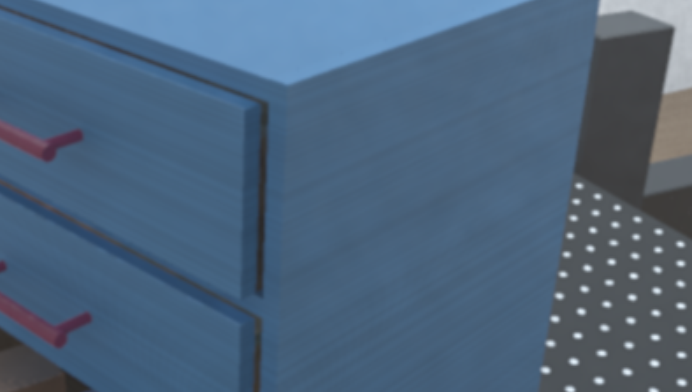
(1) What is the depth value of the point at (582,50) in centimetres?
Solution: Depth: 79.5 centimeters.
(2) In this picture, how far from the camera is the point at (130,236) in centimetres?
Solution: Depth: 66.4 centimeters.
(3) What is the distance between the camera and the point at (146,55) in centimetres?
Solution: The point at (146,55) sits about 62.3 centimeters away.
